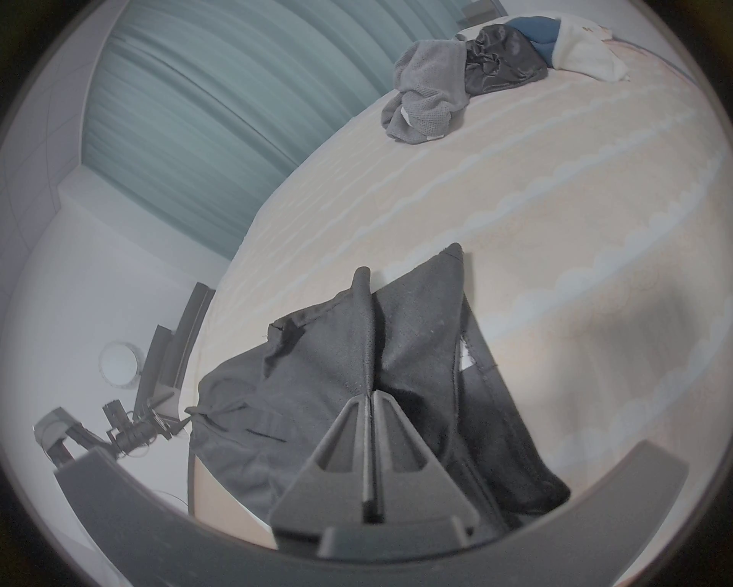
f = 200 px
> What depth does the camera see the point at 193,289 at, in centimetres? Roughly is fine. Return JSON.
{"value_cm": 183}
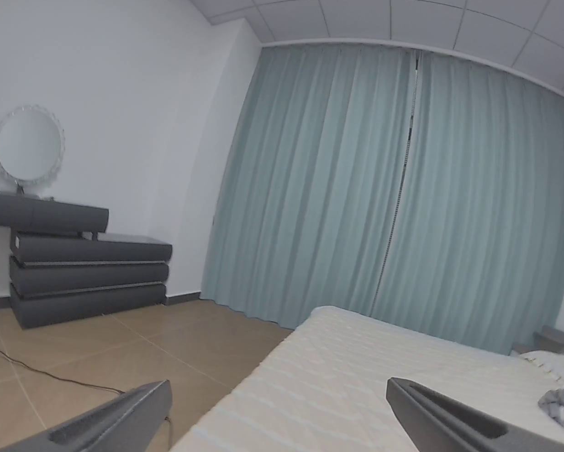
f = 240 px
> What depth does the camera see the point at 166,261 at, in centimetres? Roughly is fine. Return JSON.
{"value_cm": 195}
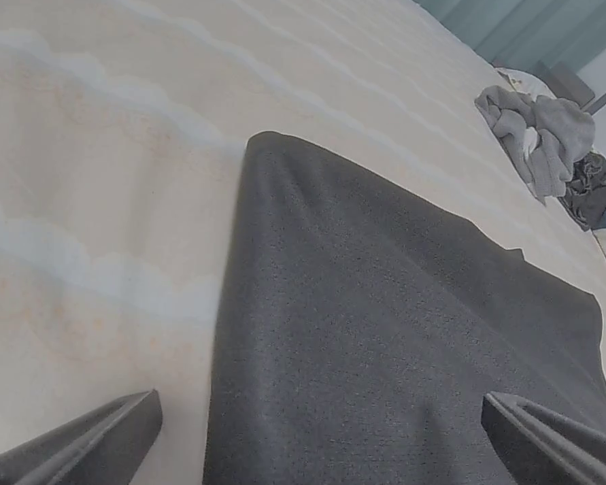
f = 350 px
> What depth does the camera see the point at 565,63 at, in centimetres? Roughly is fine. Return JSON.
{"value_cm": 133}
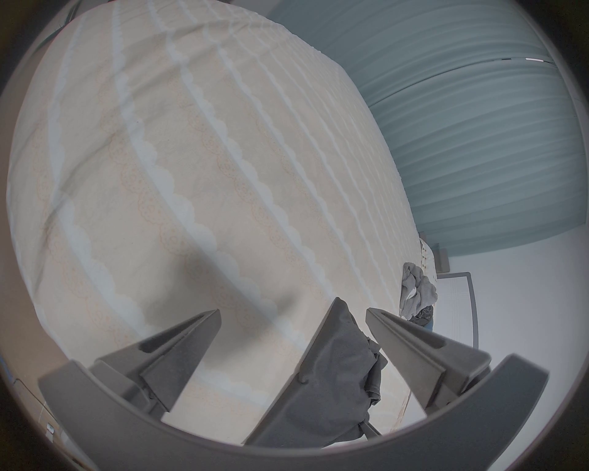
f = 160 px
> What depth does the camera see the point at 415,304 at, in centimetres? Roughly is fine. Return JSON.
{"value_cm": 43}
